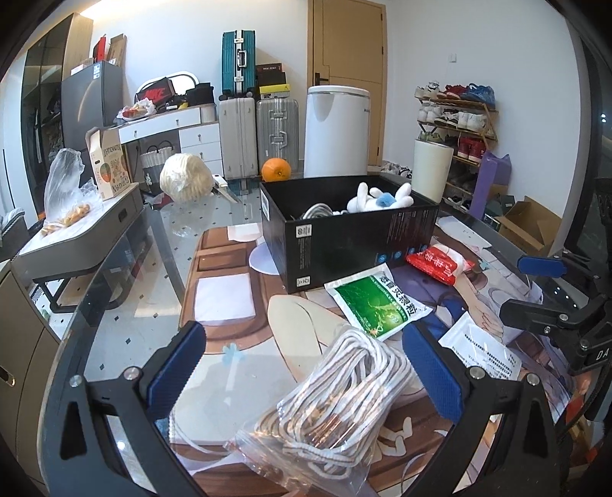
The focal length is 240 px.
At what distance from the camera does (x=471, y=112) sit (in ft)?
3.578

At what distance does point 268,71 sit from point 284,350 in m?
2.151

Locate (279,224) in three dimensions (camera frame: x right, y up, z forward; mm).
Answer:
(-22, 25, 197)

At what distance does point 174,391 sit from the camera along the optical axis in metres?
0.068

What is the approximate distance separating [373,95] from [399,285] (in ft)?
8.923

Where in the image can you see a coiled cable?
[317, 210]

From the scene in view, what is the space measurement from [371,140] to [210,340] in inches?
110.40

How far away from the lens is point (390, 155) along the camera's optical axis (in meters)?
2.410

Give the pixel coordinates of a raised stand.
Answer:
(76, 237)

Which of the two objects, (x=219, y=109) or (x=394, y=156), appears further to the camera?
(x=394, y=156)

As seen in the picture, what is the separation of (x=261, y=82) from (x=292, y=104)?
0.353 meters

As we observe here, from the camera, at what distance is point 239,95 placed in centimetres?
151.9

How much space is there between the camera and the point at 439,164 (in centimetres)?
37.0

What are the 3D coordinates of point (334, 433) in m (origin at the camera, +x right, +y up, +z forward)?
(0.016, -0.096, 0.098)

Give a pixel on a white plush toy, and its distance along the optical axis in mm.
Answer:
(378, 197), 228 mm

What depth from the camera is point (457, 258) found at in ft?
0.760

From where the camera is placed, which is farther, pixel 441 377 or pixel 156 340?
pixel 156 340

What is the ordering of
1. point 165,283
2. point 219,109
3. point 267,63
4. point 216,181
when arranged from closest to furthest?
1. point 165,283
2. point 216,181
3. point 219,109
4. point 267,63

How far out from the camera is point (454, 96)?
43.49 inches

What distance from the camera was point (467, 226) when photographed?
36.3cm
